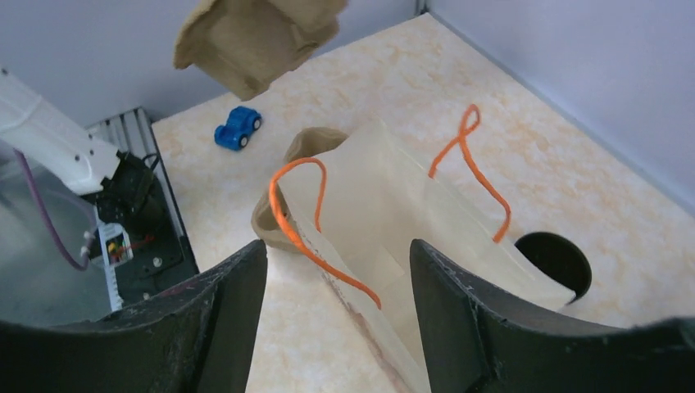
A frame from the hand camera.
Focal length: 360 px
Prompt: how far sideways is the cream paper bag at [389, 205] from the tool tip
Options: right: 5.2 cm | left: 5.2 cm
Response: right: 5.2 cm

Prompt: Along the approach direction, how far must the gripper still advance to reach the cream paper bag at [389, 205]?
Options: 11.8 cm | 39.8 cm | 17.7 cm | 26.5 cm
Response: 17.7 cm

